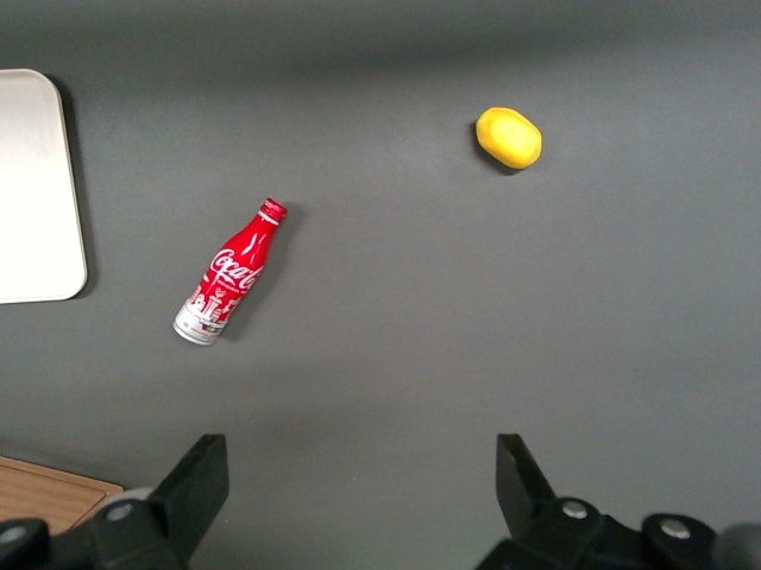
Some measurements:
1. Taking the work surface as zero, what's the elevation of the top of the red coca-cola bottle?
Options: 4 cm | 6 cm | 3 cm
4 cm
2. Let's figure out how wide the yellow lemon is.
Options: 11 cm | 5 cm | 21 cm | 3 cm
5 cm
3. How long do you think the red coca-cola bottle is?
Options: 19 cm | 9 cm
19 cm
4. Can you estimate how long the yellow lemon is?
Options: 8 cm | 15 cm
8 cm
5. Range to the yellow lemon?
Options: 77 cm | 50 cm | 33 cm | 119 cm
50 cm
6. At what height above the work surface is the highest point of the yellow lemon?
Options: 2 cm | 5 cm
5 cm
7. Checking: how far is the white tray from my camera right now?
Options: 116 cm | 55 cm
55 cm
